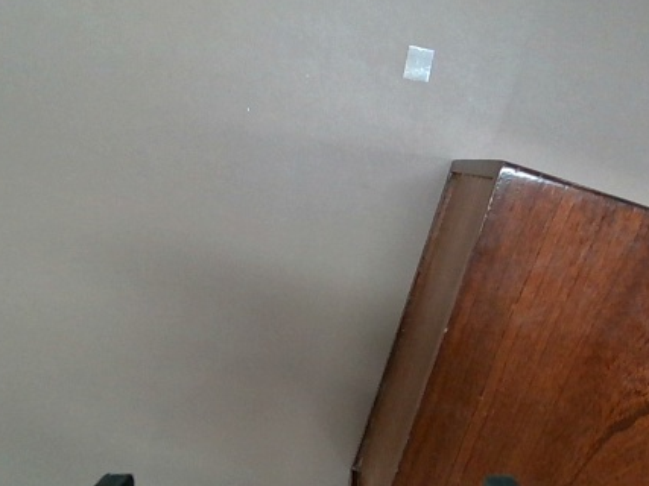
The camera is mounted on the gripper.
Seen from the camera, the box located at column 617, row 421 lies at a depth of 0.380 meters.
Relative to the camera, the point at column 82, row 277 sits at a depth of 0.603 meters.
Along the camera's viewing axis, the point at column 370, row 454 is 0.526 meters out.
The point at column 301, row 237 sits 0.587 meters from the camera.
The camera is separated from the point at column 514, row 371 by 0.378 meters.
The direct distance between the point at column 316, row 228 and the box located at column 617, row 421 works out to 0.319 meters.
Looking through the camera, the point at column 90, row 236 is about 0.597 meters away.
